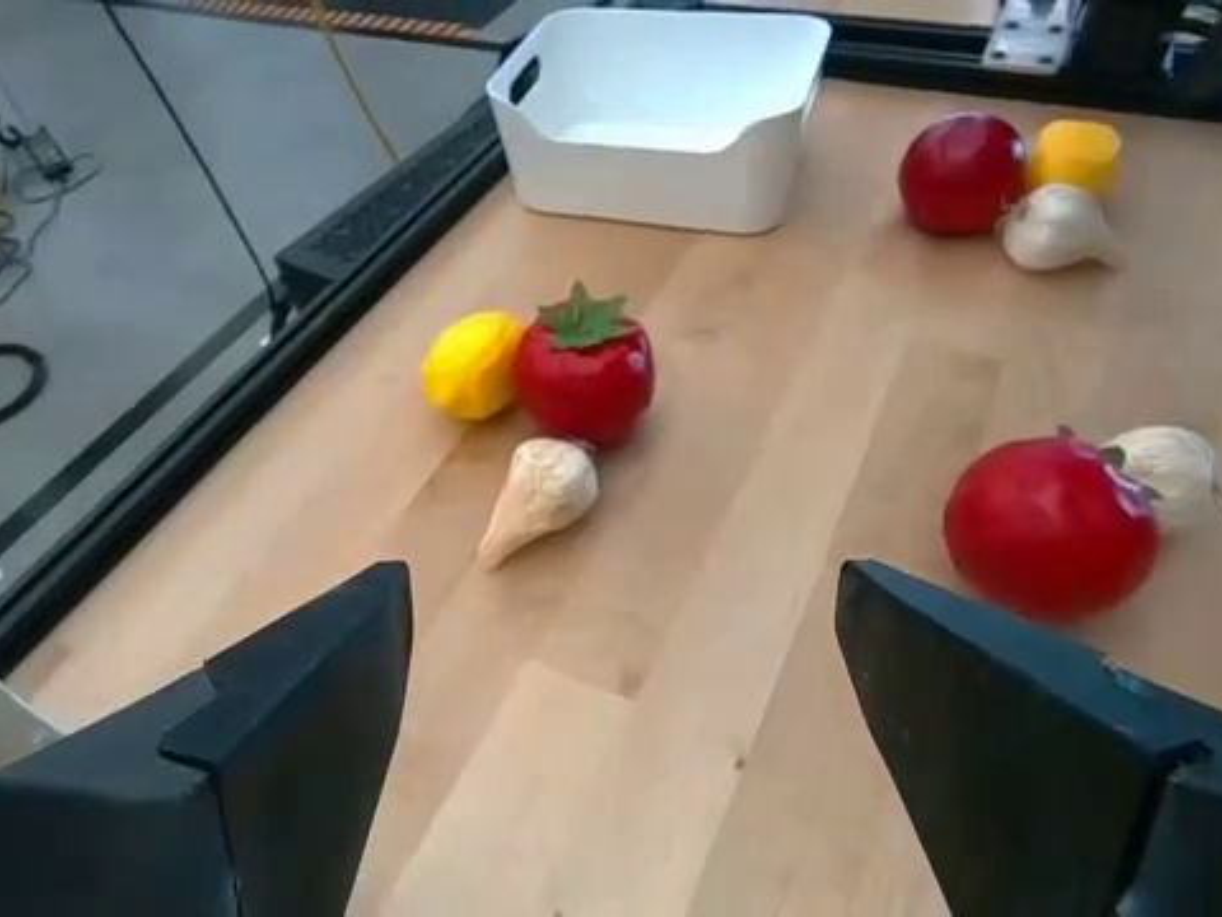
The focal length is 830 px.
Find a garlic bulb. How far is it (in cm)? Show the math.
Pixel: (551, 487)
Endpoints: (501, 494), (572, 521)
Apparent size = √((572 - 501)² + (521 - 494)²) = 76 px
True size ≈ 3.4 cm
Depth = focal length × true size / apparent size = 830 × 3.4 / 76 = 37.1 cm
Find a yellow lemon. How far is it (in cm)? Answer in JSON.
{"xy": [1070, 156], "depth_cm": 46.8}
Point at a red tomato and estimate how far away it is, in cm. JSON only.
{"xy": [1047, 518], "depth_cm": 28.9}
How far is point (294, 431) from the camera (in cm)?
44.5
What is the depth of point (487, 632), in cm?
35.0
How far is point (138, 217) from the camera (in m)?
2.262
